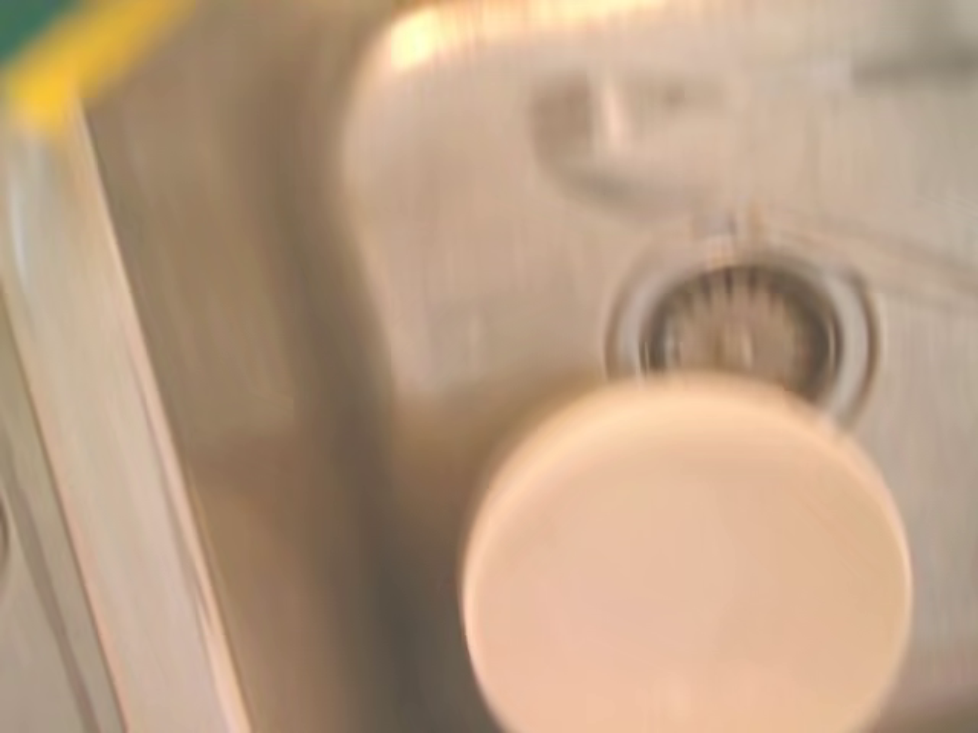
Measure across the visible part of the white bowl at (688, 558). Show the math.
Physical size ≈ 14.7 cm
Edge pixels: (465, 556), (909, 556)
Size in the image = 909 - 465 = 444 px
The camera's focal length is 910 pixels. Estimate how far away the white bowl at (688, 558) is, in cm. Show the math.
Distance from the camera = focal length × physical size / size in the image = 910 × 14.7 / 444 = 30.1 cm
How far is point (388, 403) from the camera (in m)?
0.383
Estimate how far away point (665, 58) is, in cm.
37.1
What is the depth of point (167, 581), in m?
0.394
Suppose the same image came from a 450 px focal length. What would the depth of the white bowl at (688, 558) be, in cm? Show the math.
Distance from the camera = focal length × physical size / size in the image = 450 × 14.7 / 444 = 14.9 cm
